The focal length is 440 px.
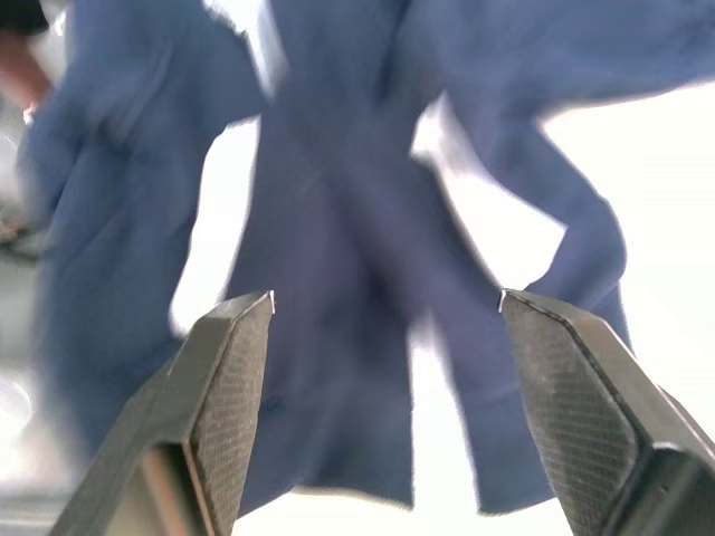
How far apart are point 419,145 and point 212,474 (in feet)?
0.565

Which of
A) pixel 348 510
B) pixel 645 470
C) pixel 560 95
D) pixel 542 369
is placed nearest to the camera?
pixel 645 470

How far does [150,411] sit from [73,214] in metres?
0.153

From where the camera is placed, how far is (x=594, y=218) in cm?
19.6

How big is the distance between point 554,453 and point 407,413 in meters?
0.102

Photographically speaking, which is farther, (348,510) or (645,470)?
(348,510)

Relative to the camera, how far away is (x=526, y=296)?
93 millimetres

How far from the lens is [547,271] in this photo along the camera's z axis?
0.607ft

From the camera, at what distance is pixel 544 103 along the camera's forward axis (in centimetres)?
23.4

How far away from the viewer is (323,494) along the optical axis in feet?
0.562

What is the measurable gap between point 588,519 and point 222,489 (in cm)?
5.7

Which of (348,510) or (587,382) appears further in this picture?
(348,510)

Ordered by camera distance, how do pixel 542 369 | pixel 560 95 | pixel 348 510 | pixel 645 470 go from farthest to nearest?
pixel 560 95 → pixel 348 510 → pixel 542 369 → pixel 645 470

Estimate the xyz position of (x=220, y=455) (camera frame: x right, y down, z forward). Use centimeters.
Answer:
(-2.0, 2.9, 6.8)

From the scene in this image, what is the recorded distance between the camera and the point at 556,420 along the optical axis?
0.257ft

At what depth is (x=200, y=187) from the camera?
0.613 feet

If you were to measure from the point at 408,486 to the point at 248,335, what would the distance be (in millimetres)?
123

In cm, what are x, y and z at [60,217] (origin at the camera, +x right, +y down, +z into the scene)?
(-12.0, -2.1, 18.0)

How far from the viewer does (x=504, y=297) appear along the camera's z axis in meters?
0.102

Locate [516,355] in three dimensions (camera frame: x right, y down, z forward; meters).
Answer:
(0.037, 0.020, 0.100)

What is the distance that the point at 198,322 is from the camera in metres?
0.078

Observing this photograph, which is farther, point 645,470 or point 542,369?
point 542,369
